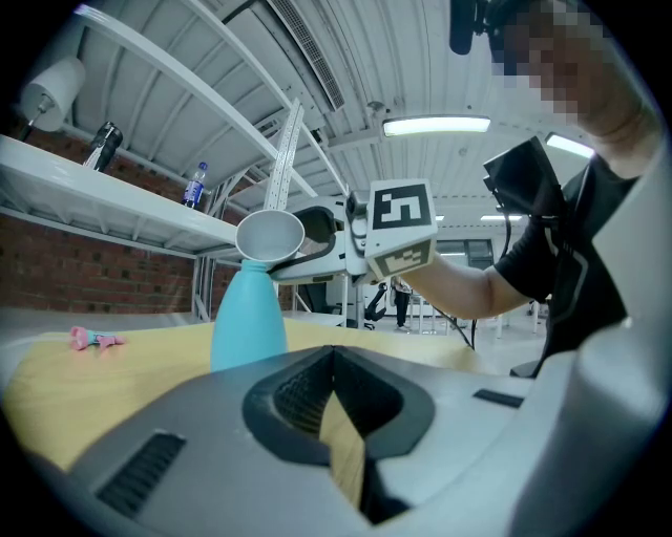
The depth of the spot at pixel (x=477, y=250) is 4.34 metres.
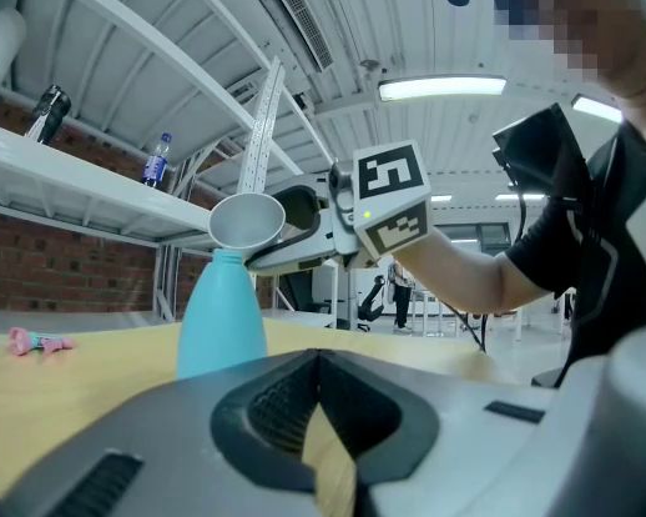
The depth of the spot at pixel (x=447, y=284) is 0.26 metres.
